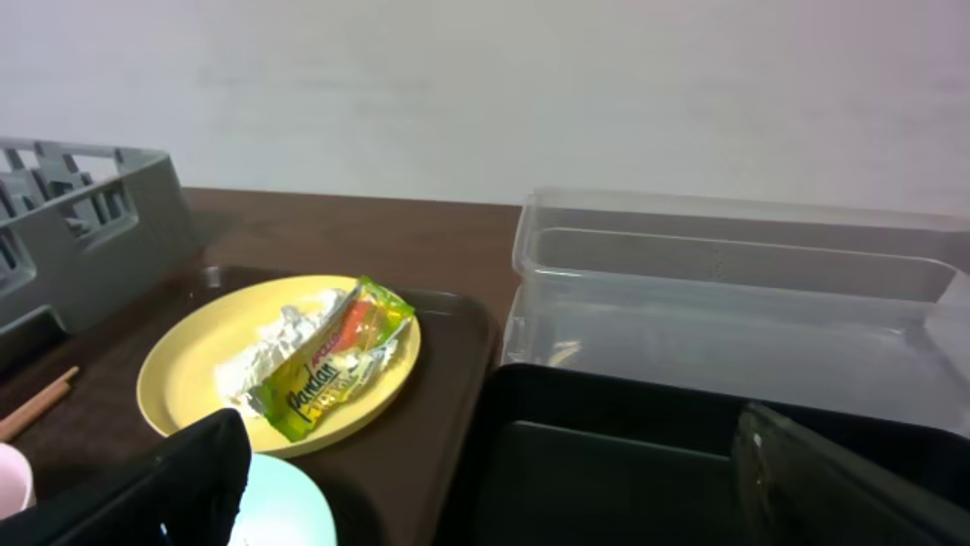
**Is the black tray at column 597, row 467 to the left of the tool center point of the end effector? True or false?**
false

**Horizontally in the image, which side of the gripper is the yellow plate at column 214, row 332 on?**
left

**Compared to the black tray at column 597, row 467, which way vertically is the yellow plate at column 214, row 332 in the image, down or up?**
up

